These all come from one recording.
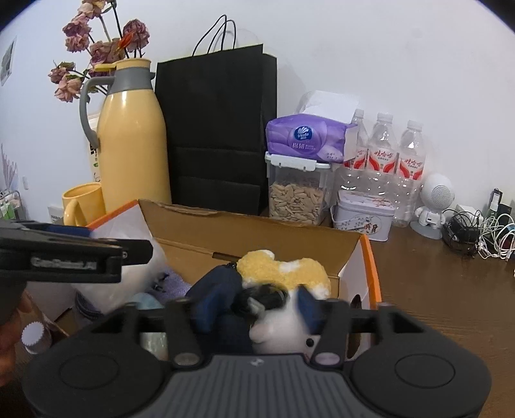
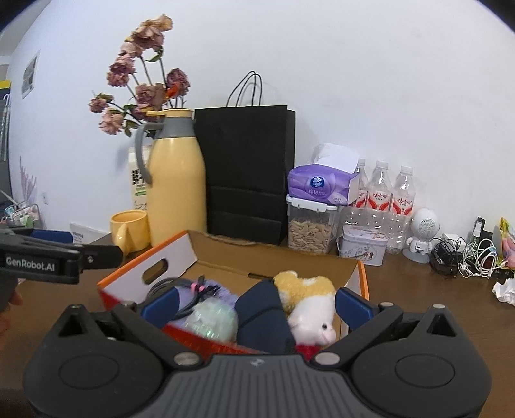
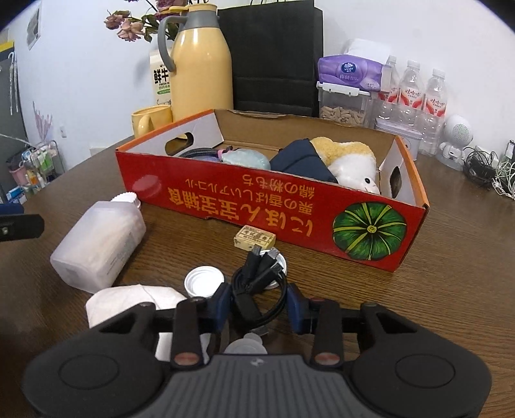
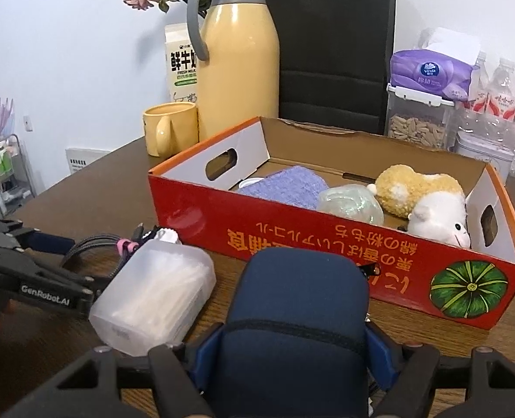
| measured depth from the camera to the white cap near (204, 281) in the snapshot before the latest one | 0.173 m |
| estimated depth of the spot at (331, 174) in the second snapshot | 0.457 m |
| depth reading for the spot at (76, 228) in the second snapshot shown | 1.048 m |
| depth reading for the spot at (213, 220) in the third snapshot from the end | 0.616 m |
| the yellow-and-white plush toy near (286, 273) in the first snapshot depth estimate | 0.216 m |
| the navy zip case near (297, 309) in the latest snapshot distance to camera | 0.115 m |
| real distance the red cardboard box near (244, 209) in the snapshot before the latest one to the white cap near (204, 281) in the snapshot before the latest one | 0.075 m |
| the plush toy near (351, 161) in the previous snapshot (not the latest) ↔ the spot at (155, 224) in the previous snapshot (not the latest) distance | 0.226 m |
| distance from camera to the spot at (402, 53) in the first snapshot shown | 0.322 m |
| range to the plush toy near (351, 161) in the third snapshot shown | 0.244 m |
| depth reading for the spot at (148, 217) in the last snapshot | 0.367 m |
